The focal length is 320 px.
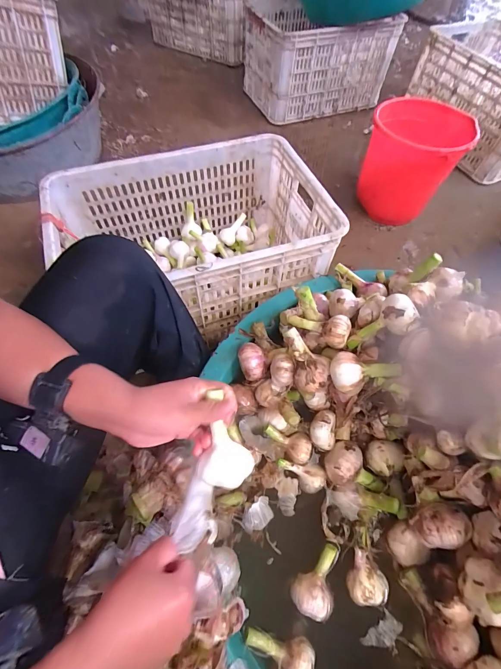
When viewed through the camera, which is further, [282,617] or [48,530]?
[282,617]

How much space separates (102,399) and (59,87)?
1115 mm

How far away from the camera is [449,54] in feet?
3.661

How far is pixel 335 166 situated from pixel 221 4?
0.919 metres

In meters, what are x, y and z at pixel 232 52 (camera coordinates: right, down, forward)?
(-0.092, -1.418, 1.588)

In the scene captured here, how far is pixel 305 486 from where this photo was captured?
475 millimetres

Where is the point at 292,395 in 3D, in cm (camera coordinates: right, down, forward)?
(7.1, 10.2, 52.8)

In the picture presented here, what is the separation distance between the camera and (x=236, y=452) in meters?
0.326

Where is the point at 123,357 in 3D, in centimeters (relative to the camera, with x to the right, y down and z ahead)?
(-16.6, 3.0, 41.3)

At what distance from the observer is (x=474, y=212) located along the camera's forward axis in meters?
1.082

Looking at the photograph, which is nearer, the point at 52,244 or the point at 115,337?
the point at 115,337

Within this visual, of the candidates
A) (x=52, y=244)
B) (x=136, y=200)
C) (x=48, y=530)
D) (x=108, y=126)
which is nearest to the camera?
(x=48, y=530)

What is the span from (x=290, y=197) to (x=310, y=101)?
0.850m

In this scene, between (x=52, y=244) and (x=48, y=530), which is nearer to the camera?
(x=48, y=530)

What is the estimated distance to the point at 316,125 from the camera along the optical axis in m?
1.385

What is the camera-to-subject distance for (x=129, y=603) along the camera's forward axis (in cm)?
26.8

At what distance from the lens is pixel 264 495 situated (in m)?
0.470

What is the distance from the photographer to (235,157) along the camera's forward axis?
0.756 meters

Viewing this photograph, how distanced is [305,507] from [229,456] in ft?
0.758

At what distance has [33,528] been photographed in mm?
333

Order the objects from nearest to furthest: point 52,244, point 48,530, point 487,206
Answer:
point 48,530 → point 52,244 → point 487,206

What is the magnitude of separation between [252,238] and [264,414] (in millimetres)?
541

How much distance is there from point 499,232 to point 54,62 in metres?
1.467
